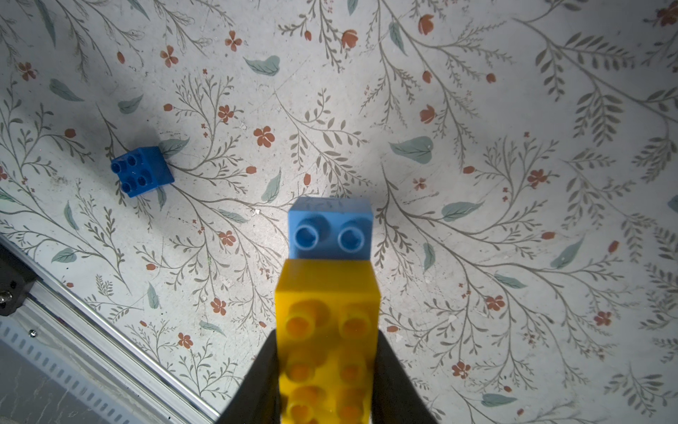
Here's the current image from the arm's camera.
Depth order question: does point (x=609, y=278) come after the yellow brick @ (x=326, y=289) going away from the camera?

Yes.

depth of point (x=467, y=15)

The camera is 16.2 cm from point (x=467, y=15).

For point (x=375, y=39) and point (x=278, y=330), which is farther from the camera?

Point (x=375, y=39), I'd say.

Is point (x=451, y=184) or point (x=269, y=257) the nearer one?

Closer: point (x=451, y=184)

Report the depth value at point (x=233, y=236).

Around 22.3 cm.

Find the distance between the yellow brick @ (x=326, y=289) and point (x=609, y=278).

Approximately 26.8 cm.

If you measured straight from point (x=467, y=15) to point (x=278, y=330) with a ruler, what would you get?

Somewhere around 21.1 cm.

